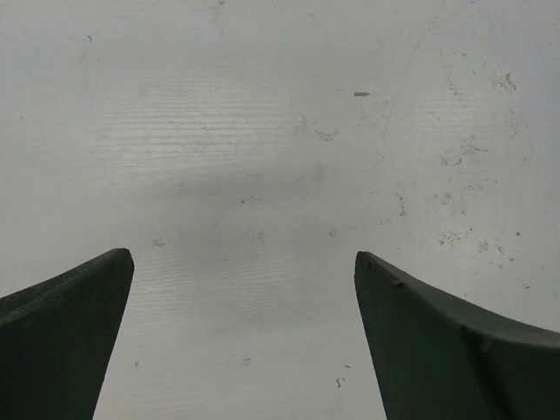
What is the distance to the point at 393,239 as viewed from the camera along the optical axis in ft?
1.041

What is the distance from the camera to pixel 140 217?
0.277 m

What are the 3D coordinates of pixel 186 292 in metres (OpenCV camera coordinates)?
(-0.073, 0.065, 0.290)

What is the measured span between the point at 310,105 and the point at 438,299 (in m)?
0.221

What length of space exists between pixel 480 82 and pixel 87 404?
343 millimetres

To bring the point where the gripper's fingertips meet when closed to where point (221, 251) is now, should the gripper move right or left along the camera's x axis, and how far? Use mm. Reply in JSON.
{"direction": "left", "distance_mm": 30}

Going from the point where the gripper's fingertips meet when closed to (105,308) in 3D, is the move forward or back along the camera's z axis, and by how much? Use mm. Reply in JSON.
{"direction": "back", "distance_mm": 29}

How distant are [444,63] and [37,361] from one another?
1.079ft

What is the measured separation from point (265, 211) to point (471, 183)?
174 mm

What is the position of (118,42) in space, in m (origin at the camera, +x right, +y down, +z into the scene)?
(-0.115, -0.119, 0.261)

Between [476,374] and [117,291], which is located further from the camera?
[117,291]

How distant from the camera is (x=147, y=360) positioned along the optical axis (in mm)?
291

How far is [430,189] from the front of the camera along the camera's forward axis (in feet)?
1.045

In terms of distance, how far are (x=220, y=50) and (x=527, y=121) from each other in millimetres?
258

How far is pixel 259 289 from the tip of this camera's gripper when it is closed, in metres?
0.159

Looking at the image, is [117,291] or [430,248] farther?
[430,248]

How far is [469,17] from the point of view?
308 mm

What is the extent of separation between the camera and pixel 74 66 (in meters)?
0.257

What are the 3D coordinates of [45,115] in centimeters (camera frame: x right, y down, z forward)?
(-16.7, -6.7, 25.7)

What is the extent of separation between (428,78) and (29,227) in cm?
32.5

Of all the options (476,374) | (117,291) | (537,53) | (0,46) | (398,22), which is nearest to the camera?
(476,374)

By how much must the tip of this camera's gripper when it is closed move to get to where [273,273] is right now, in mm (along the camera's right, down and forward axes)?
(9, 32, 153)

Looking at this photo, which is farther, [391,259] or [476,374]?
[391,259]

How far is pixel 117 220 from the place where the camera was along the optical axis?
274mm

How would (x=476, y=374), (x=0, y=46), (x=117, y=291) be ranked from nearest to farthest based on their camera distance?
(x=476, y=374), (x=117, y=291), (x=0, y=46)

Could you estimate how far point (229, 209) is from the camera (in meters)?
0.289

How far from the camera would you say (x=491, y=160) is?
0.326 meters
